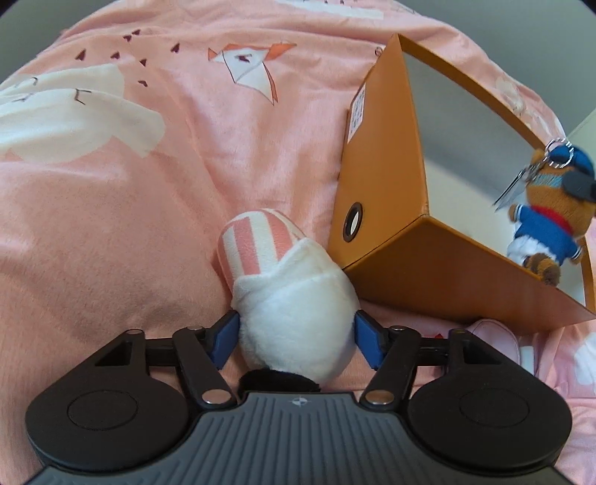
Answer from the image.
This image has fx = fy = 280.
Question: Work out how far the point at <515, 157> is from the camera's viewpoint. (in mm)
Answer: Approx. 273 millimetres

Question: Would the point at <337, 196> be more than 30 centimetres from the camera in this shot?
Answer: Nope

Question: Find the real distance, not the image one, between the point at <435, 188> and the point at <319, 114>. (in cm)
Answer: Approx. 16.1 centimetres

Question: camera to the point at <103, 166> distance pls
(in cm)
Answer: Approx. 10.7 centimetres

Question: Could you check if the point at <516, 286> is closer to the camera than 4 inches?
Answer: Nope

